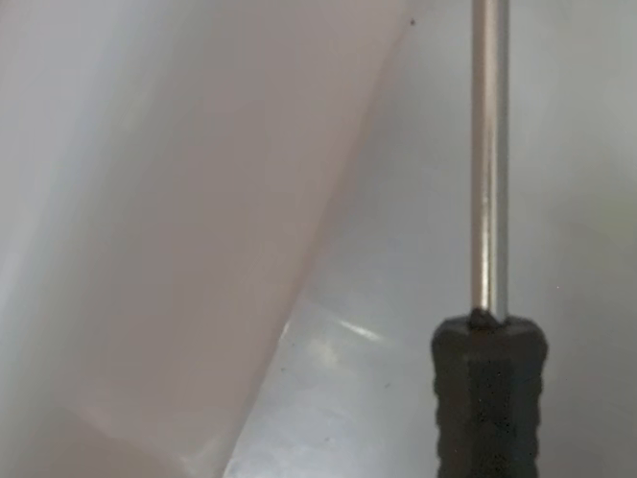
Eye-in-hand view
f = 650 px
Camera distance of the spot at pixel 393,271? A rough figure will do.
13 cm
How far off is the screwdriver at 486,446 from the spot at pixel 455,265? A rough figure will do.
5 cm
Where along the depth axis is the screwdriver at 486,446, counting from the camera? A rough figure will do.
8 cm
